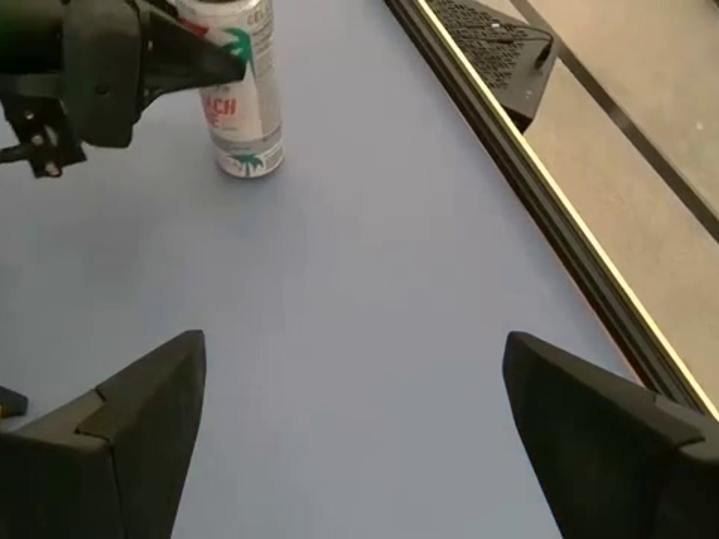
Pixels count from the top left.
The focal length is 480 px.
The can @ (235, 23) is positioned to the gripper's left.
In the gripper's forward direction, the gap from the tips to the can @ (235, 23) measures 0.213 m.
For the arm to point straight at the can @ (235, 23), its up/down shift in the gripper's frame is 0.091 m up.
